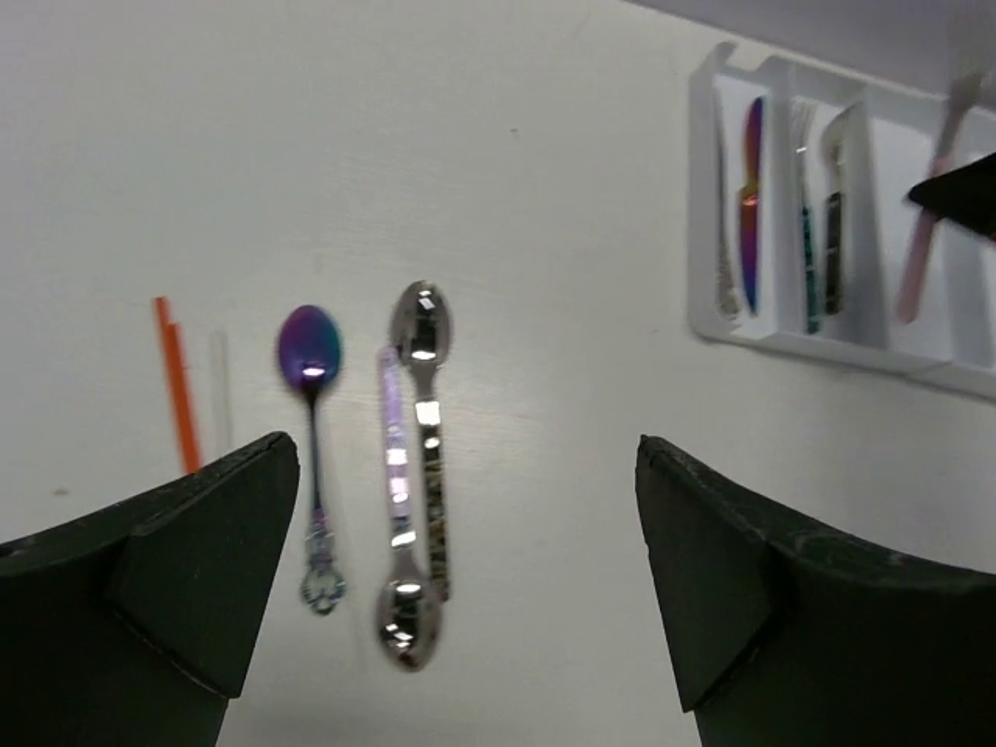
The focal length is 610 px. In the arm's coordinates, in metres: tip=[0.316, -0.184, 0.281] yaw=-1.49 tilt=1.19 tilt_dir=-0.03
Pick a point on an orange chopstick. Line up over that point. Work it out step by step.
Orange chopstick: pixel (176, 382)
Spot straight below the gripper: (368, 516)
Offset right in the picture: about -0.128 m
Offset up in the picture: about 0.082 m
Picture right, in the arm's axes = (cos(yaw), sin(yaw)) = (cos(-1.49), sin(-1.49)) = (0.081, -0.997)
Picture up, in the arm's axes = (-sin(yaw), cos(yaw)) = (0.997, 0.081)
Move = offset right * picture right + offset up * picture up = -0.128 * (0.081, -0.997) + 0.082 * (0.997, 0.081) = (0.071, 0.134) m
Target = tip + move = (0.316, -0.184) + (0.071, 0.134) = (0.387, -0.050) m
Distance to move = sqrt(0.071^2 + 0.134^2) = 0.152 m
Lined up before the move (within 0.02 m)? 0.152 >= 0.02, so no
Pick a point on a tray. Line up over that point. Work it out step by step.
Tray: pixel (841, 347)
Spot straight below the gripper: (368, 516)
Offset right in the picture: about 0.357 m
Offset up in the picture: about 0.137 m
Picture right, in the arm's axes = (cos(yaw), sin(yaw)) = (cos(-1.49), sin(-1.49)) = (0.081, -0.997)
Picture up, in the arm's axes = (-sin(yaw), cos(yaw)) = (0.997, 0.081)
Move = offset right * picture right + offset up * picture up = 0.357 * (0.081, -0.997) + 0.137 * (0.997, 0.081) = (0.166, -0.345) m
Target = tip + move = (0.316, -0.184) + (0.166, -0.345) = (0.482, -0.529) m
Distance to move = sqrt(0.166^2 + (-0.345)^2) = 0.383 m
Lined up before the move (within 0.02 m)? 0.383 >= 0.02, so no
